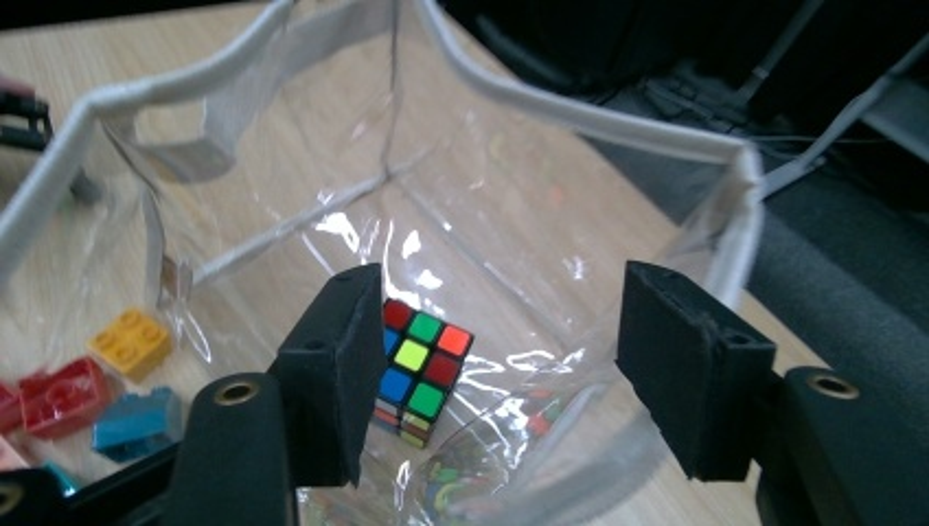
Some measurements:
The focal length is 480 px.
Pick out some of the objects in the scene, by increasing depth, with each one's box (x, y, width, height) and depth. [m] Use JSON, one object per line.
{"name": "blue toy block", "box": [92, 386, 90, 76], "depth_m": 0.235}
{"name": "red toy block", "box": [20, 357, 92, 81], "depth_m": 0.246}
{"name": "rubik's cube", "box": [375, 298, 98, 149], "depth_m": 0.258}
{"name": "orange toy block", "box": [88, 309, 83, 75], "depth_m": 0.270}
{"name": "clear plastic bag", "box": [0, 0, 760, 524], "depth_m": 0.363}

